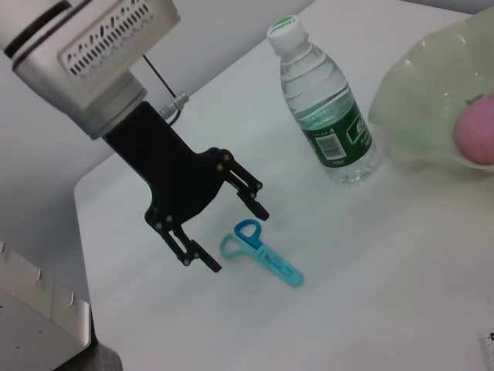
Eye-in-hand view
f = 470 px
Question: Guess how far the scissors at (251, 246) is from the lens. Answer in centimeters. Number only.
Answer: 49.0

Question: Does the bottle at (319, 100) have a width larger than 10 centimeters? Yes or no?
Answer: no

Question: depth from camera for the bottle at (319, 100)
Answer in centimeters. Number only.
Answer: 42.7

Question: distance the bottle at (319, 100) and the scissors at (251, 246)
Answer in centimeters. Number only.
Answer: 16.8

